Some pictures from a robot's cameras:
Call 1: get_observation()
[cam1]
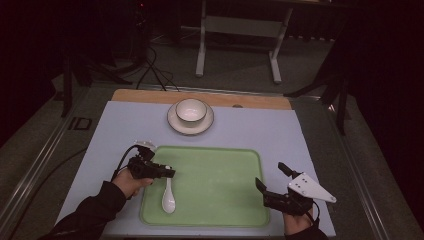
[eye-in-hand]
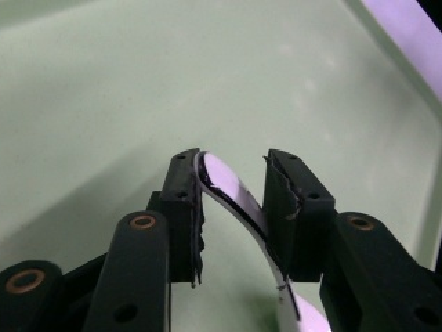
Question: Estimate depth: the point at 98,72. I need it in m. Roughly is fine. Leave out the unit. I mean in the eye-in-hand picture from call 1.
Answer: 0.14

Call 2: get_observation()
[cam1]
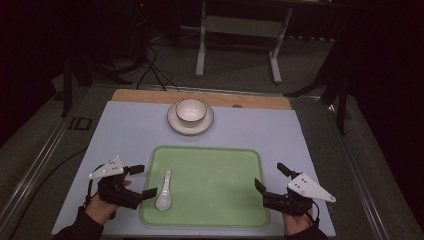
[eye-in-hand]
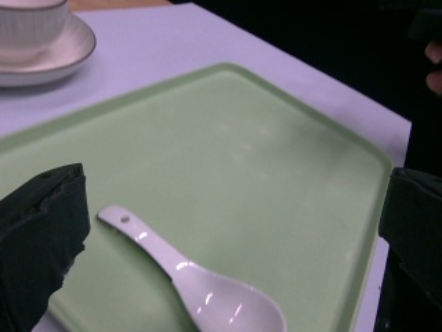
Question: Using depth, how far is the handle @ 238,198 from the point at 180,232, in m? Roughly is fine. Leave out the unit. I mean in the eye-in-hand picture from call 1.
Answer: 0.03

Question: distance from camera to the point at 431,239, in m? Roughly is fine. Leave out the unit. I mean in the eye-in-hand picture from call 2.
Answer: 0.07

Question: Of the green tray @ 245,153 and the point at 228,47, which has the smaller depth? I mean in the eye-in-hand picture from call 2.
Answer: green tray @ 245,153

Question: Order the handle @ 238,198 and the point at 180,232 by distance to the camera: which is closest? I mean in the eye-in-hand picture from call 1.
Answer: point at 180,232

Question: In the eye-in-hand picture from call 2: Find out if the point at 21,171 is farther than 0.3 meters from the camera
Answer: No.

